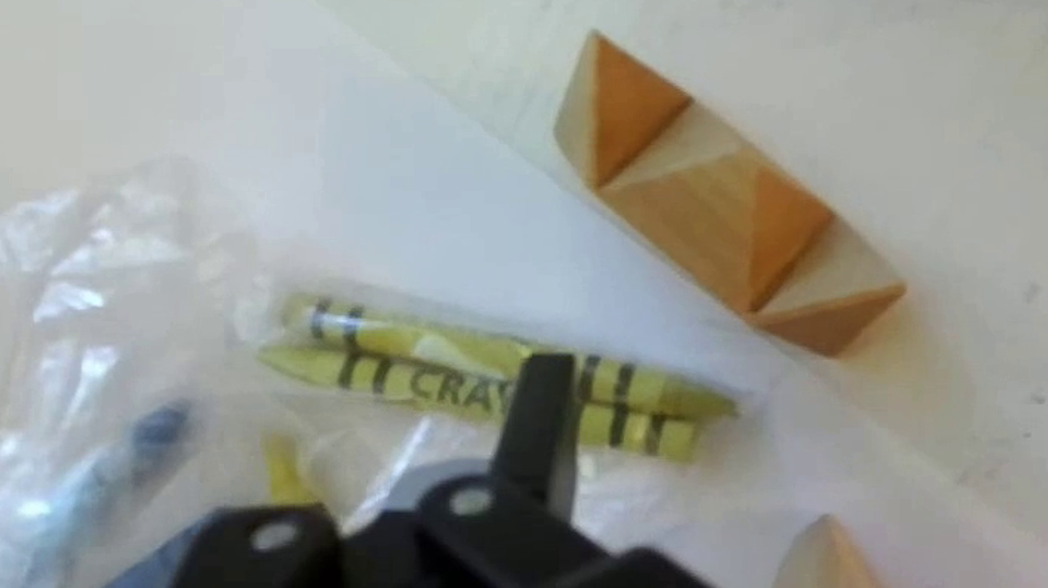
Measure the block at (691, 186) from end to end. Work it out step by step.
True span ≈ 6.2 cm
Opposite edges: (569, 87), (864, 327)
Span in the image = √((864 - 569)² + (327 - 87)²) = 380 px
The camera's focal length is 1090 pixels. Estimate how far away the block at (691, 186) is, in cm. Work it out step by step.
Distance from the camera = focal length · true span / span in the image = 1090 · 6.2 / 380 = 17.8 cm
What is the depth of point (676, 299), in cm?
19.5
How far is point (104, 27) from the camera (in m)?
0.210
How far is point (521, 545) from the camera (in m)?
0.107
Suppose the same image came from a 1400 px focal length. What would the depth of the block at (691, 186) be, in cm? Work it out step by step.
Distance from the camera = focal length · true span / span in the image = 1400 · 6.2 / 380 = 22.8 cm
